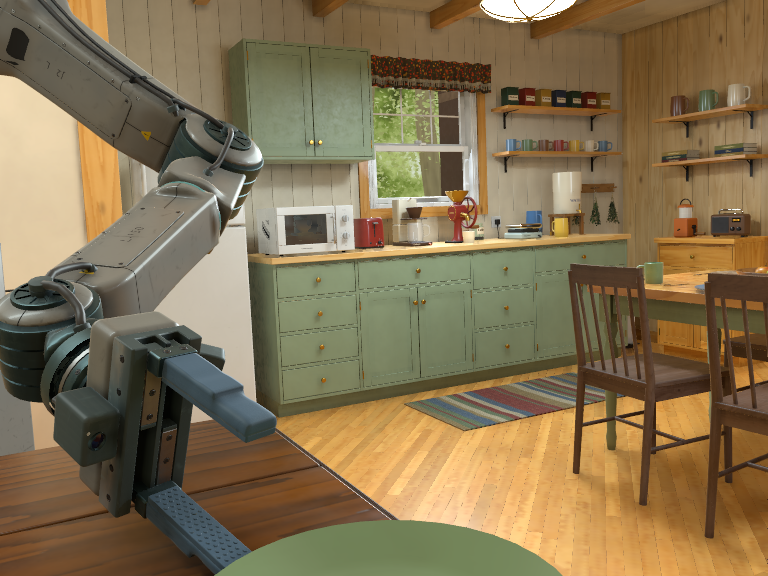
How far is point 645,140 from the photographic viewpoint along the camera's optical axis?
553.1 centimetres

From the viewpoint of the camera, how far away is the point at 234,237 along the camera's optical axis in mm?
3640

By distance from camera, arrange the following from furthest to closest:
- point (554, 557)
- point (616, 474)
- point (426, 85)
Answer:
point (426, 85) > point (616, 474) > point (554, 557)

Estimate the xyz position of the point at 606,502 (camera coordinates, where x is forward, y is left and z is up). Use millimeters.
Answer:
(2620, -833, -803)

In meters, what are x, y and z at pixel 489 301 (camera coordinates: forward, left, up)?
(4.470, -0.674, -0.086)

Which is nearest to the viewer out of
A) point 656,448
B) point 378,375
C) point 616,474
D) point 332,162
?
point 656,448

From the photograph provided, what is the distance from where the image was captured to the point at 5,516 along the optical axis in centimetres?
47.5

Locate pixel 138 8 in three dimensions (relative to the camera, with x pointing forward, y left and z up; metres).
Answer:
(3.939, 1.382, 1.573)

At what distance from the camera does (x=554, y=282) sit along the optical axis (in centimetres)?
472.1

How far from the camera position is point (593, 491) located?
2.726 meters

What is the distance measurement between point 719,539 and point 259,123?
3.044m

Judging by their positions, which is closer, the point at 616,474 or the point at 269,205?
the point at 616,474

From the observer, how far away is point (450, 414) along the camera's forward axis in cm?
381.4

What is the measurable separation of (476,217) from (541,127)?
1.194m

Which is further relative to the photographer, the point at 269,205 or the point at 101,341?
the point at 269,205

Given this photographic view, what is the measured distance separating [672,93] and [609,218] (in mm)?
1040

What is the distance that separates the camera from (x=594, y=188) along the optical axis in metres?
5.539

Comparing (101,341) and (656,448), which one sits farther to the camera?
(656,448)

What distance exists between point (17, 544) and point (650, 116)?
574.0cm

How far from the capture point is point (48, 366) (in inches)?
16.98

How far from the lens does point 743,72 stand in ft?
15.607

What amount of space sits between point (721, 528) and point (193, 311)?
8.292 feet

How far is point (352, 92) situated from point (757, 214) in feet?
9.378
